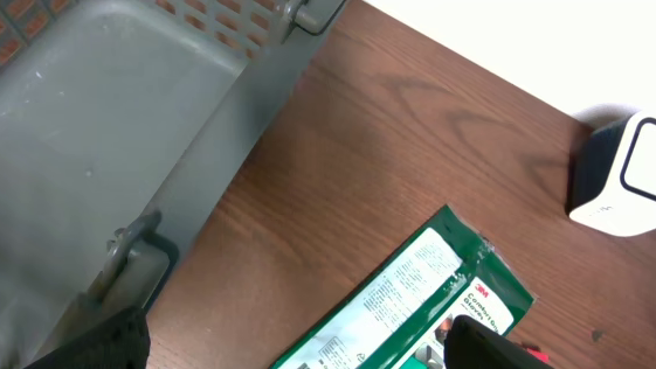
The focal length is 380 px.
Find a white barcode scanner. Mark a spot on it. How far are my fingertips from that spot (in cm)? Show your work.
Where the fingertips would meet: at (288, 335), depth ≈ 9.5 cm
White barcode scanner: at (617, 187), depth ≈ 40.9 cm
Ahead = object depth − fingertip depth = 40.9 − 9.5 = 31.4 cm
Right of the fingertips ≈ 35.6 cm
Down from the fingertips ≈ -4.9 cm
Distance = √(ahead² + right² + down²) = √(31.4² + 35.6² + (-4.9)²) = 47.7 cm
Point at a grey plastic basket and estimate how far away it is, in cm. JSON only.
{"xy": [97, 105], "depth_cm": 37.8}
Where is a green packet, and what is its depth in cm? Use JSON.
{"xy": [365, 362], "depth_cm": 35.7}
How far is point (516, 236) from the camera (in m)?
0.442
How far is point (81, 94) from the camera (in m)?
0.377
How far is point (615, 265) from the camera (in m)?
0.455
